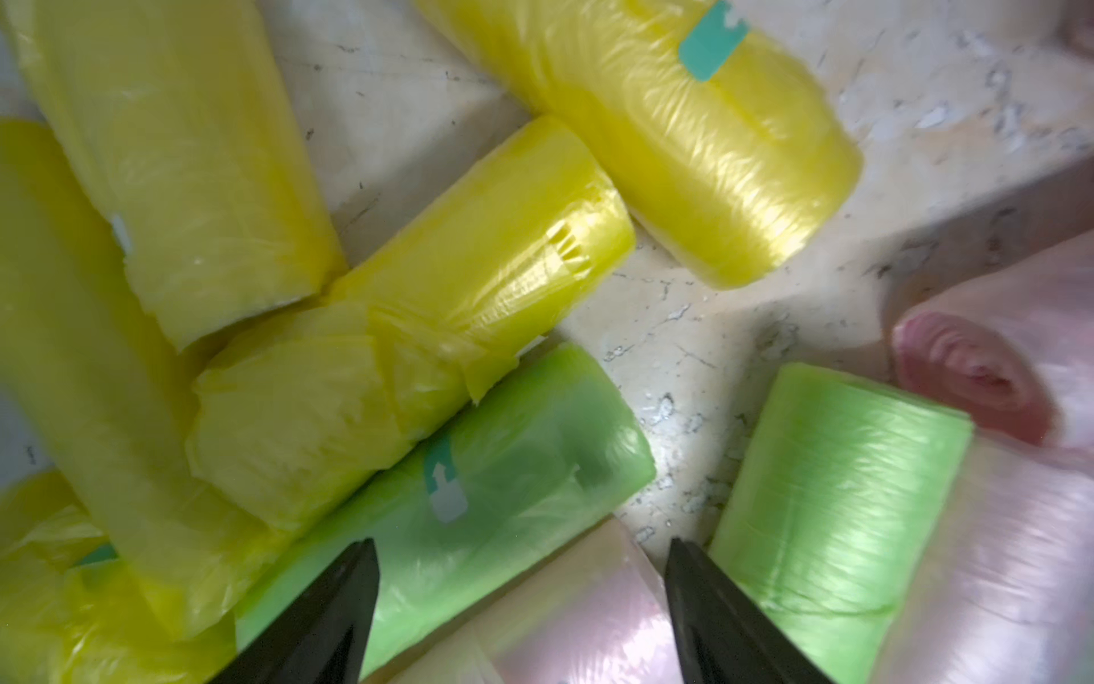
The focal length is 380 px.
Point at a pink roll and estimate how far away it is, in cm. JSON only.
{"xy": [583, 625], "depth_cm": 11.7}
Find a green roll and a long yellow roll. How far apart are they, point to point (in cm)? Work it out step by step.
Green roll: pixel (856, 452), depth ≈ 10.6 cm
Long yellow roll: pixel (343, 381), depth ≈ 9.7 cm
Offset across the image ≈ 14.0 cm
Depth offset = 10.6 - 9.7 = 0.9 cm
Total distance = sqrt(offset across the image^2 + depth offset^2) = sqrt(14.0^2 + 0.9^2) = 14.0 cm
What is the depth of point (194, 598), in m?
0.110
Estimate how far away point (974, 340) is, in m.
0.117
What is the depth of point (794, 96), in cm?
9.1
